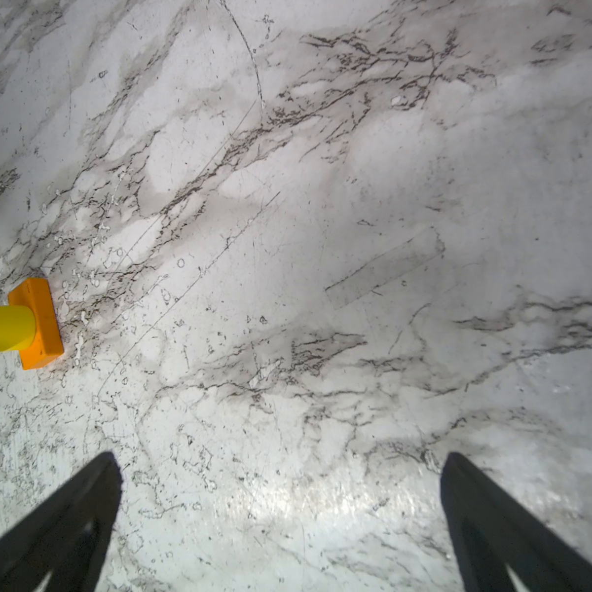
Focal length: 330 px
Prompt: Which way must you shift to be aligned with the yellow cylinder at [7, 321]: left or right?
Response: left

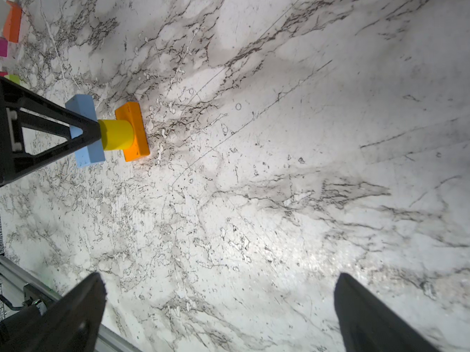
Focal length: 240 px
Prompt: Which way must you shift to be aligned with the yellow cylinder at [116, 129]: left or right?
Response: left

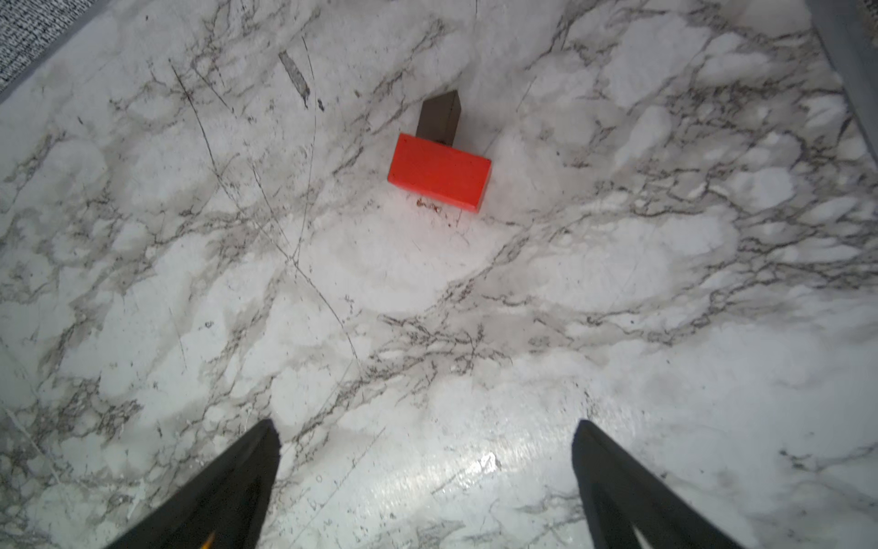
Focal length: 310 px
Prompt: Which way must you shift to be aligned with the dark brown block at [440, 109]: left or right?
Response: right

